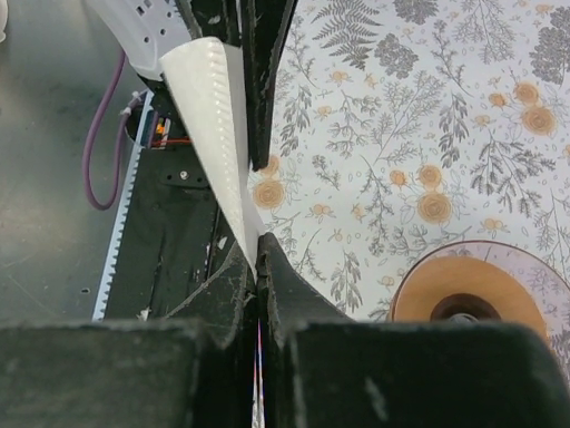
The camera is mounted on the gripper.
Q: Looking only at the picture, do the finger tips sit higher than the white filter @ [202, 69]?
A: No.
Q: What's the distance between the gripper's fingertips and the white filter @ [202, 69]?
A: It's 64 mm.
